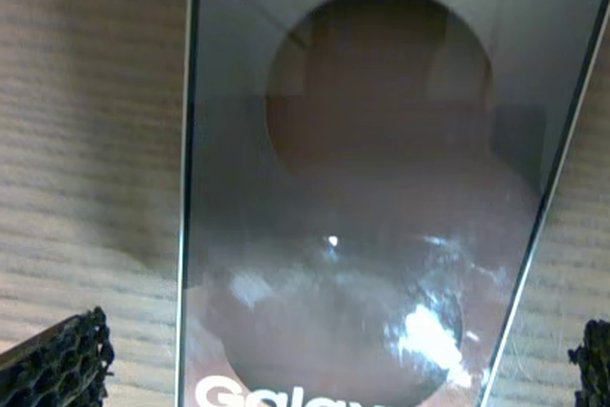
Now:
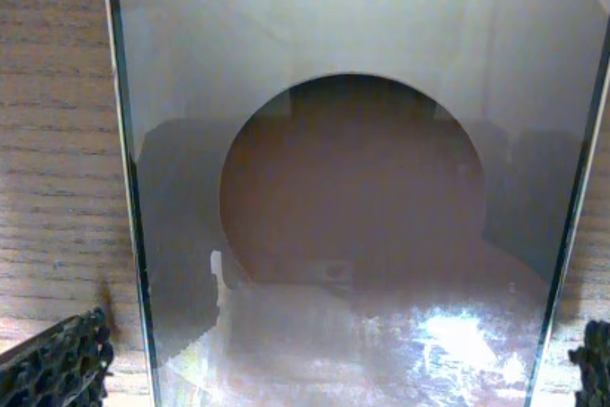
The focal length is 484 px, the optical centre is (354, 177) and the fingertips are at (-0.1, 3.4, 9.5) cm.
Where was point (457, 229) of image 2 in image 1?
[467, 136]
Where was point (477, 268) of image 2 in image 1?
[478, 177]
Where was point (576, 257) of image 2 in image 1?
[564, 185]
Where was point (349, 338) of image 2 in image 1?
[363, 233]
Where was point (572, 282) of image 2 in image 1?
[557, 207]
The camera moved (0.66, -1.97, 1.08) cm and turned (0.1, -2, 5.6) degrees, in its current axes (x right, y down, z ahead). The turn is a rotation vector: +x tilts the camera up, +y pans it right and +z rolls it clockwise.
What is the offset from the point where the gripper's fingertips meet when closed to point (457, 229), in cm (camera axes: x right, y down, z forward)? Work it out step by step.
Same point in image 1: (467, 136)
Lens distortion: small
Corrected for the turn = (467, 136) rotated by (-0.1, 2, -5.6) degrees = (480, 125)
Parallax in y = 125 - 229 = -104 px
Pixels from centre = 125 - 177 = -52 px
Depth = (focal length * move down - pixels from centre * move ahead) / parallax = (484 * (-1.97) - (-52) * 1.08) / (-104) = (-953.48 - (-56.16)) / (-104) = -897.32 / (-104) = 8.6 cm
Right of the camera = (x - centre x) * depth / focal length = (457 - 354) * 8.6 / 484 = 1.8 cm
Down from the camera = (y - centre y) * depth / focal length = (229 - 177) * 8.6 / 484 = 0.9 cm
Offset = (right, down, depth) - fingertips = (1.8, 0.9, 8.6) - (-0.1, 3.4, 9.5) = (1.9, -2.5, -0.9) cm
If I closed now, would that point be between the fingertips? no
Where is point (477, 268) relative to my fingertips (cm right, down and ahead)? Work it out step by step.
Same point in image 1: (478, 177)
Lens distortion: small
Corrected for the turn = (478, 177) rotated by (-0.1, 2, -5.6) degrees = (496, 165)
Parallax in y = 165 - 268 = -103 px
Pixels from centre = 165 - 177 = -12 px
Depth = (focal length * move down - pixels from centre * move ahead) / parallax = (484 * (-1.97) - (-12) * 1.08) / (-103) = (-953.48 - (-12.96)) / (-103) = -940.52 / (-103) = 9.1 cm
Right of the camera = (x - centre x) * depth / focal length = (477 - 354) * 9.1 / 484 = 2.3 cm
Down from the camera = (y - centre y) * depth / focal length = (268 - 177) * 9.1 / 484 = 1.7 cm
Offset = (right, down, depth) - fingertips = (2.3, 1.7, 9.1) - (-0.1, 3.4, 9.5) = (2.4, -1.7, -0.4) cm
If I closed now, would that point be between the fingertips? maybe
